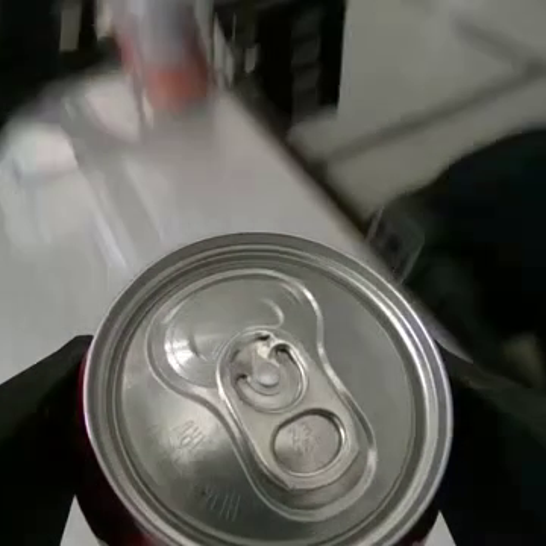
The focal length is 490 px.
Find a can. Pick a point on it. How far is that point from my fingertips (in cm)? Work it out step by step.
Where the fingertips would meet: at (255, 363), depth ≈ 11.0 cm
Can: at (264, 389), depth ≈ 8.3 cm
Ahead = object depth − fingertip depth = 8.3 − 11.0 = -2.7 cm
Right of the fingertips ≈ -0.1 cm
Down from the fingertips ≈ 0.0 cm
Distance = √(ahead² + right² + down²) = √((-2.7)² + (-0.1)² + 0.0²) = 2.7 cm
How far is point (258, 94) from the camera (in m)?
0.646
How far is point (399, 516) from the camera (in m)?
0.072
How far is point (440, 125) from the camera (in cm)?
166.0
